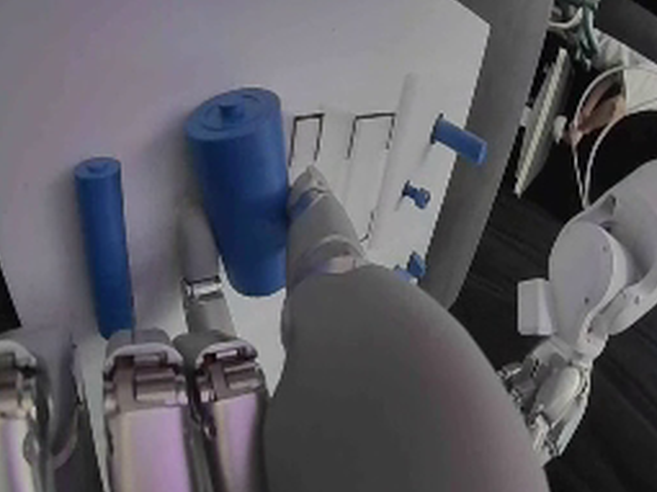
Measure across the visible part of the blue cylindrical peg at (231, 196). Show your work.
Real size ≈ 3.1 cm
Endpoints: (201, 203), (287, 185)
Size in the image = √((287 - 201)² + (203 - 185)²) = 88 px
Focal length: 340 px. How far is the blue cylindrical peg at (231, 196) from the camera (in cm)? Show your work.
Depth = focal length × real size / size in the image = 340 × 3.1 / 88 = 12.0 cm
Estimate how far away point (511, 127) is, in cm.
53.7
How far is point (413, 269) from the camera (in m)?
0.338
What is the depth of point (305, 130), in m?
0.148
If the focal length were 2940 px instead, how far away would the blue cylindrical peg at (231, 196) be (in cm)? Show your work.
Depth = focal length × real size / size in the image = 2940 × 3.1 / 88 = 103.6 cm
